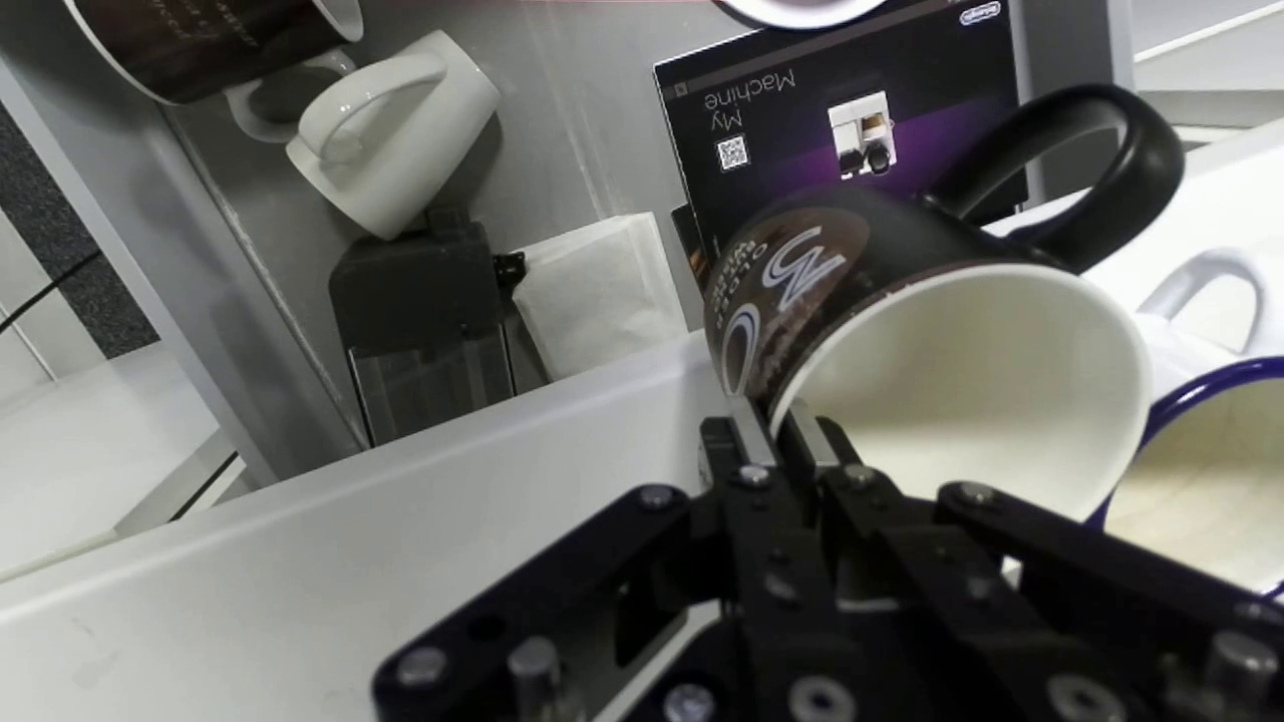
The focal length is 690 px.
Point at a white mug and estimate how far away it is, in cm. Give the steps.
Position in the image: (394, 121)
Endpoints: (327, 197), (468, 56)
Size in the image = sqrt((468 - 327)**2 + (197 - 56)**2) = 199 px
Real size ~ 10.3 cm
Distance = focal length * real size / size in the image = 690 * 10.3 / 199 = 35.7 cm
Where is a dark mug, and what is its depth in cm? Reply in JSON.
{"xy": [929, 384], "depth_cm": 21.2}
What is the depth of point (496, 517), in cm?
28.4
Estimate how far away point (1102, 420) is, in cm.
17.3
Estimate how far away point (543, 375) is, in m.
0.46
